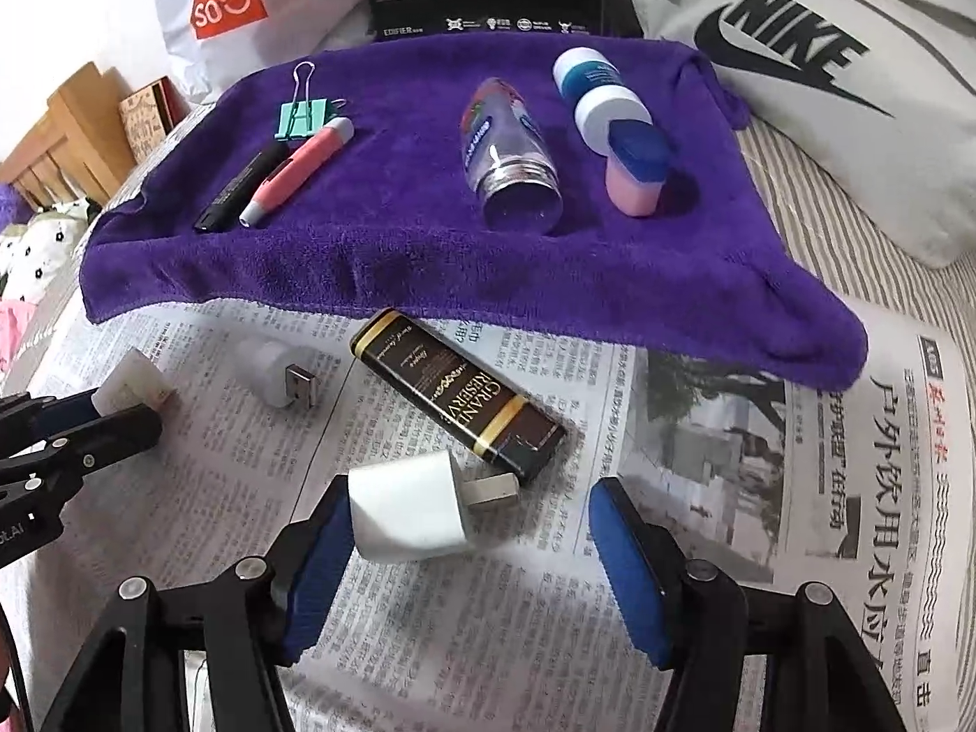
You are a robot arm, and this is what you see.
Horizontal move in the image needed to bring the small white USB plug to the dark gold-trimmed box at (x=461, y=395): right.
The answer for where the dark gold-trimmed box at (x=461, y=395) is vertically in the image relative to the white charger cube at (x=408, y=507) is up.
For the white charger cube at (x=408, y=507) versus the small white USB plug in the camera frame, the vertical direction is down.
